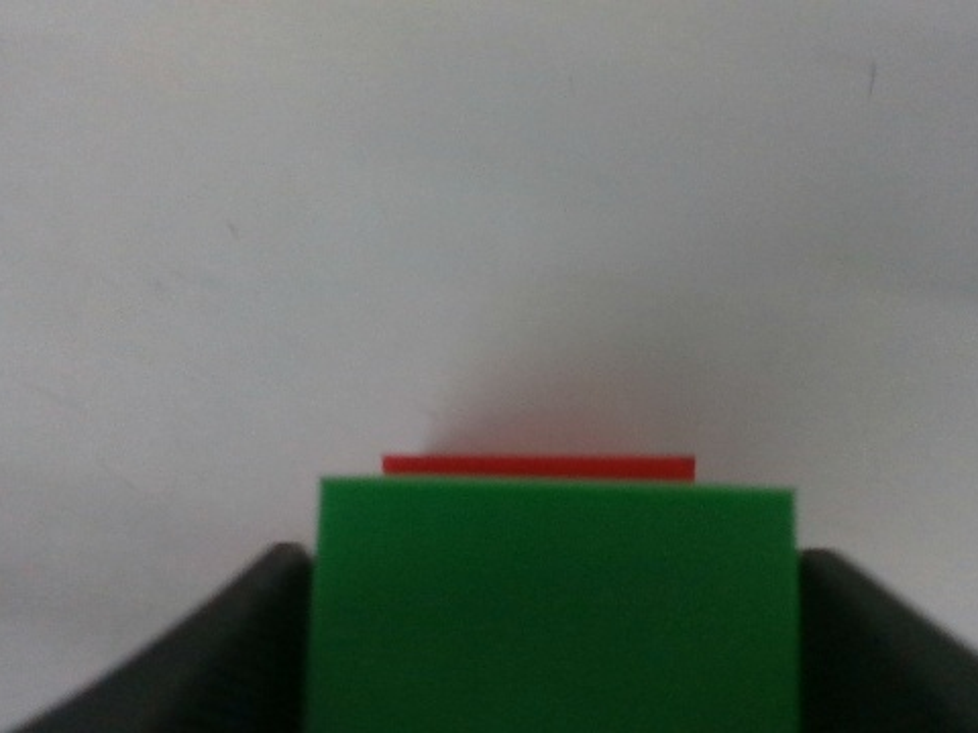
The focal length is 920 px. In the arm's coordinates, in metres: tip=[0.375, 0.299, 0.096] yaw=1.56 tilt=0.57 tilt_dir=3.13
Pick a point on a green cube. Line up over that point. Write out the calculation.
Green cube: pixel (538, 607)
Going straight down, the gripper lands at: (544, 619)
Gap right in the image ~ -0.002 m
Gap up in the image ~ 0.002 m
Image right, in the arm's axes = (cos(yaw), sin(yaw)) = (cos(1.56), sin(1.56)) = (0.011, 1.000)
Image up, in the arm's axes = (-sin(yaw), cos(yaw)) = (-1.000, 0.011)
Move = gap right * image right + gap up * image up = -0.002 * (0.011, 1.000) + 0.002 * (-1.000, 0.011) = (-0.002, -0.002) m
New position = tip + move = (0.375, 0.299) + (-0.002, -0.002) = (0.373, 0.297) m
Distance to move = sqrt((-0.002)**2 + (-0.002)**2) = 0.003 m
Lined up before the move (within 0.02 m)? 0.003 < 0.02, so yes
